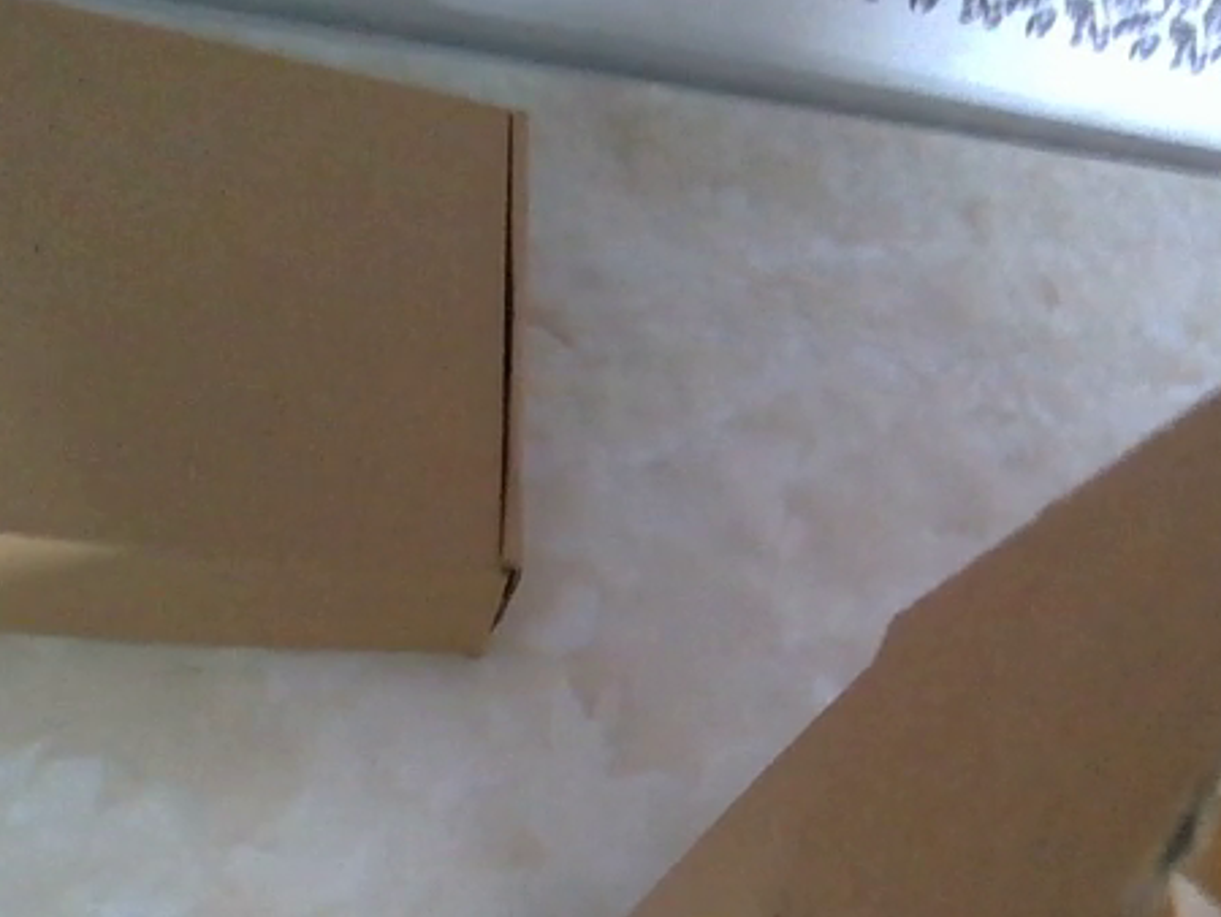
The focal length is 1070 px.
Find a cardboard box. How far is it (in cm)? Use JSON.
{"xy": [215, 275], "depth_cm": 26.3}
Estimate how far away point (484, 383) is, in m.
0.28
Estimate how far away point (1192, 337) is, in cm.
48.3
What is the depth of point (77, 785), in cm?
25.5
